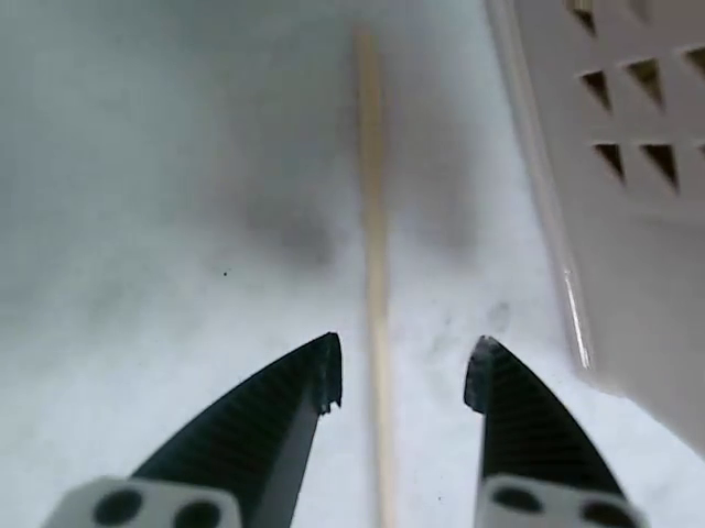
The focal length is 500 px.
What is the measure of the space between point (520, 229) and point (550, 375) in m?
0.052

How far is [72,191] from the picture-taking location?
5.29 inches

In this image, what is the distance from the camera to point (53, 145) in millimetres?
131

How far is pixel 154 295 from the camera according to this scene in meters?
0.144

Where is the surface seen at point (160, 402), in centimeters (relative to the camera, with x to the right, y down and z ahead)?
(-6.2, 4.2, 15.2)

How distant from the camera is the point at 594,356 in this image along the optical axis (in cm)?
16.3

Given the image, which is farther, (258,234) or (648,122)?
(258,234)

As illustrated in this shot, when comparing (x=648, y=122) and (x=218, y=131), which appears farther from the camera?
(x=218, y=131)

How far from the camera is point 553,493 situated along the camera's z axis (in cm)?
7.7

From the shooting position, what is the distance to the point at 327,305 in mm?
152

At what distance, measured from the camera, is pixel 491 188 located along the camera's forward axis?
150mm

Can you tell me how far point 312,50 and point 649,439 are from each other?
173 mm

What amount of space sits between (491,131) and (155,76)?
9.4 cm

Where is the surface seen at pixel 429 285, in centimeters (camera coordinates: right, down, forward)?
(2.1, 0.7, 15.5)

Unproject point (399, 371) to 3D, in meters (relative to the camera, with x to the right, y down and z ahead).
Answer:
(0.012, 0.035, 0.160)

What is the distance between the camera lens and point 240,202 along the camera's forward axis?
14.1cm

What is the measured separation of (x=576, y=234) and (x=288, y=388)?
0.310 feet

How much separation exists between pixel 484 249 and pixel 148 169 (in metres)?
0.100

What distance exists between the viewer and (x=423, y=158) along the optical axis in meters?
0.145

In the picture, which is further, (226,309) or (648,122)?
(226,309)

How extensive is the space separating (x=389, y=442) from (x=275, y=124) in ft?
0.352
